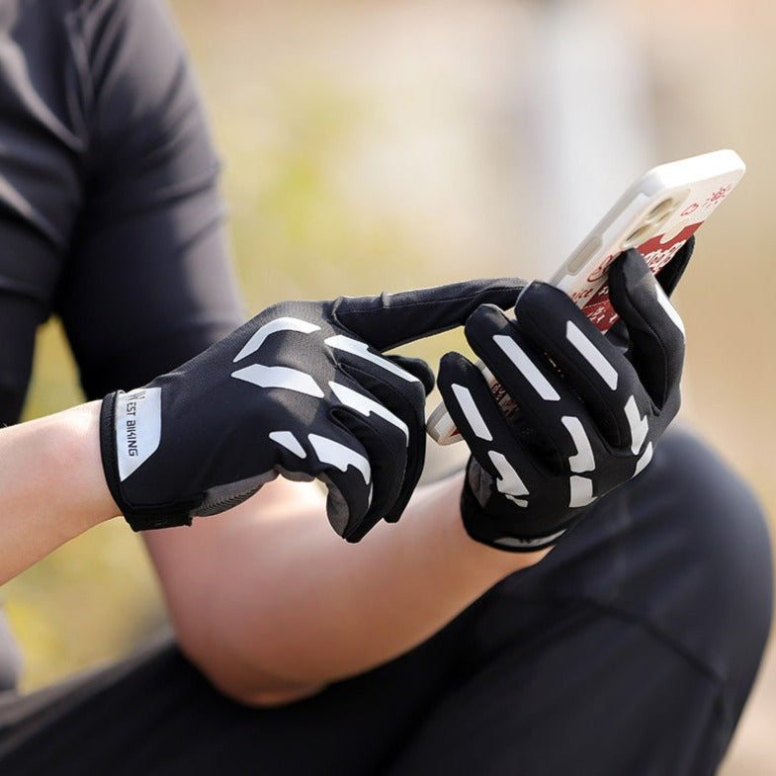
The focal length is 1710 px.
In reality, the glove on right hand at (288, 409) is 0.098 m wide.
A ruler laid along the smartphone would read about 0.166 m.
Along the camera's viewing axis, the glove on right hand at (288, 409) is 0.682 m out.
